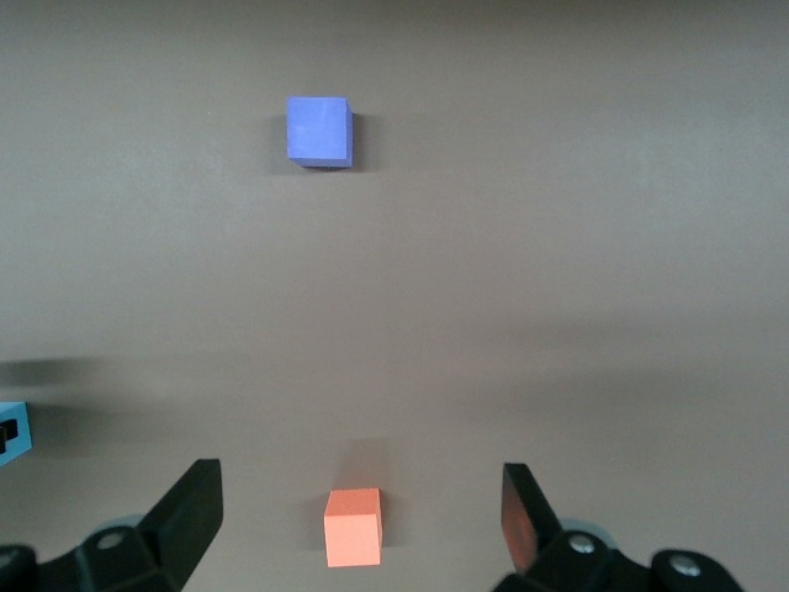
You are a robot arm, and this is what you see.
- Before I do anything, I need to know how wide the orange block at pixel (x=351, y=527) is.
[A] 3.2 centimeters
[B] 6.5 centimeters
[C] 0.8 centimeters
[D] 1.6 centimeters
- B
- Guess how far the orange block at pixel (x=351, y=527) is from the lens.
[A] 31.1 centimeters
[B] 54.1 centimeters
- B
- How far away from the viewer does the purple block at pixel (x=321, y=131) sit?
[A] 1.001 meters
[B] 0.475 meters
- B
